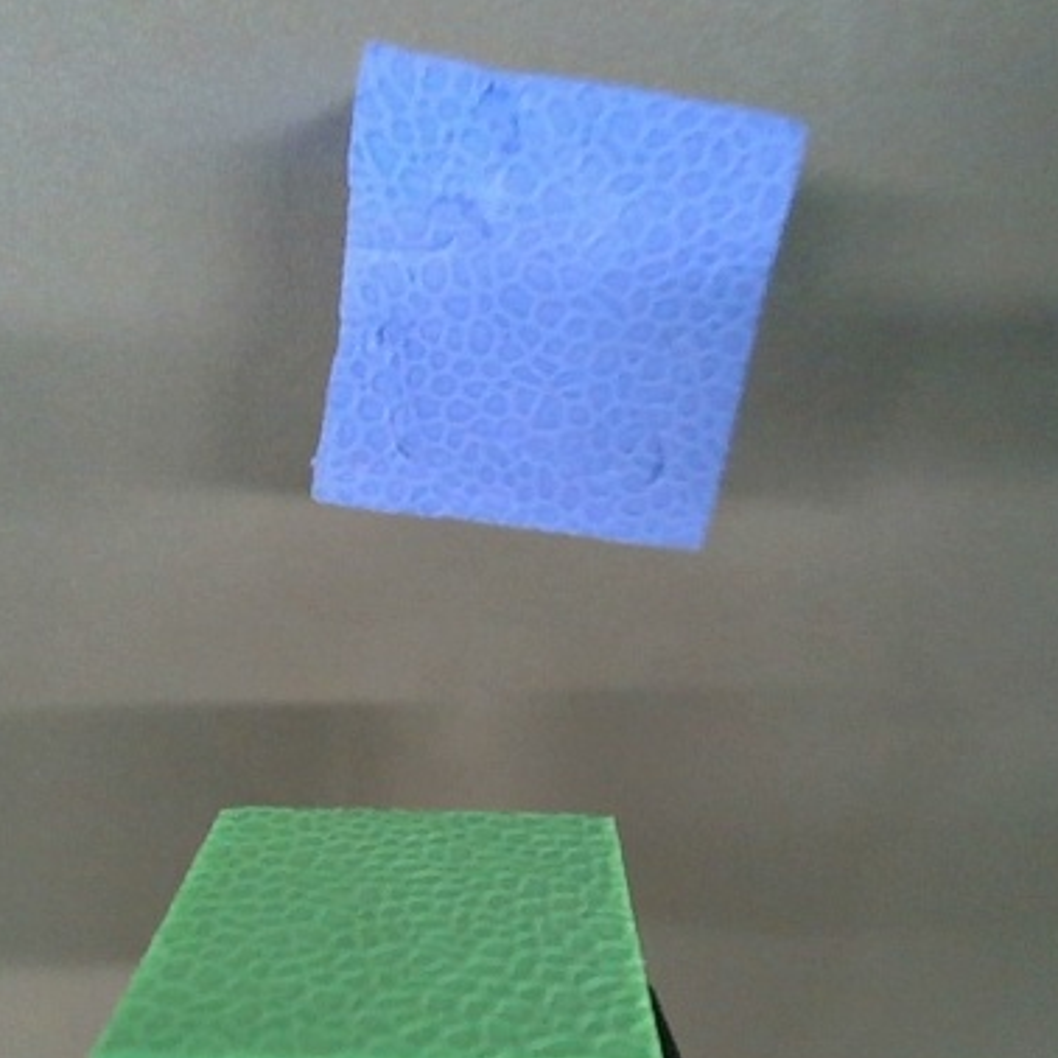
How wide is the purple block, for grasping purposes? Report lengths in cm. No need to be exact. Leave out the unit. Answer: 6
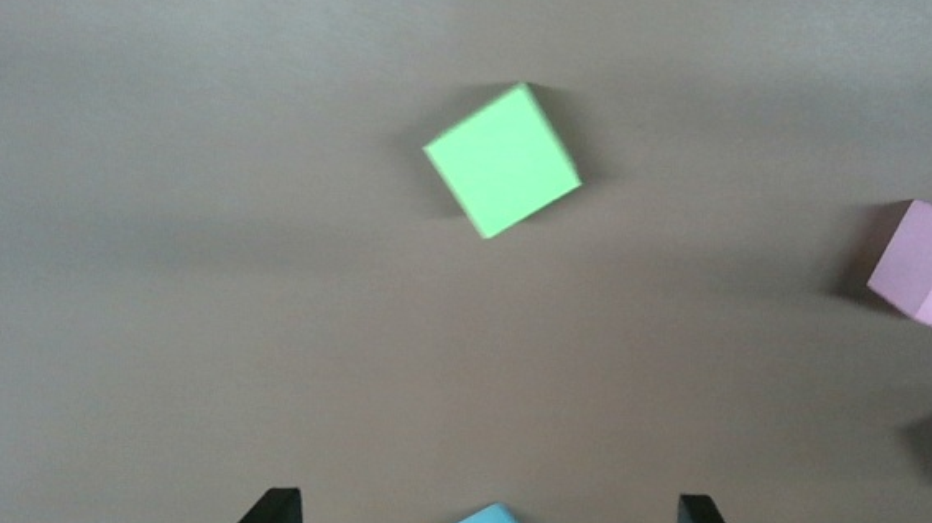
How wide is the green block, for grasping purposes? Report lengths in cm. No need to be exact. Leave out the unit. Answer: 6
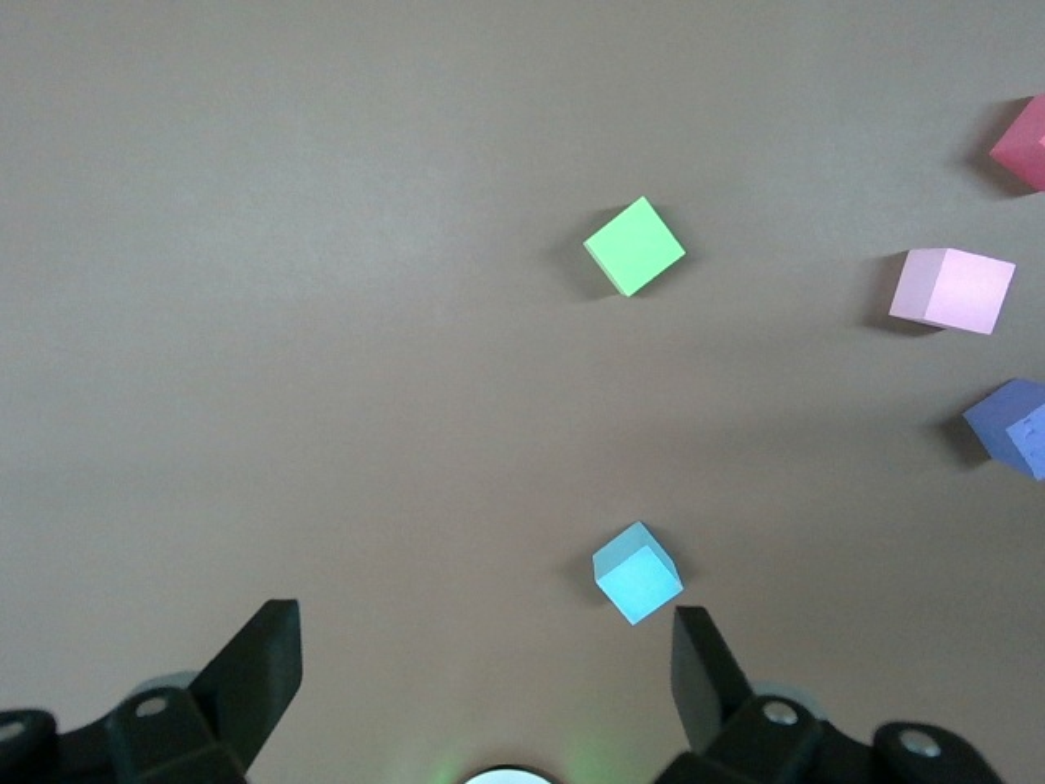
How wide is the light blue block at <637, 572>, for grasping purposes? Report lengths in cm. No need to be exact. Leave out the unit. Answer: 7
